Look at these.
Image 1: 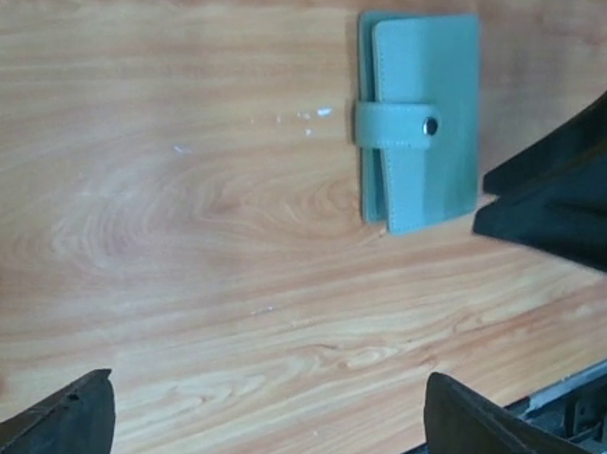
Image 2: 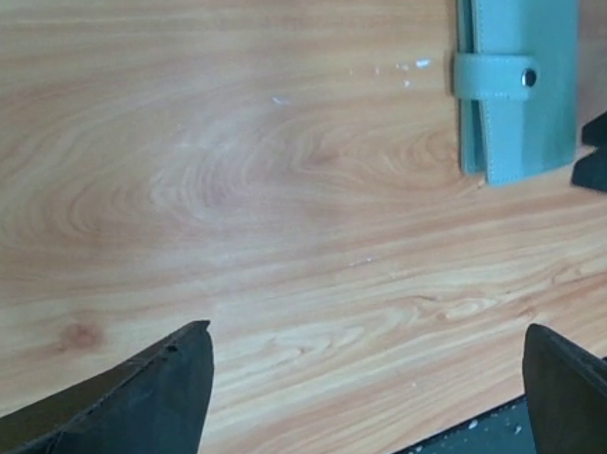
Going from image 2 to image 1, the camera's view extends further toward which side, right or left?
right
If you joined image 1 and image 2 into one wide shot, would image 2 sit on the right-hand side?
no
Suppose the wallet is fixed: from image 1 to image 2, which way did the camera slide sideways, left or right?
left
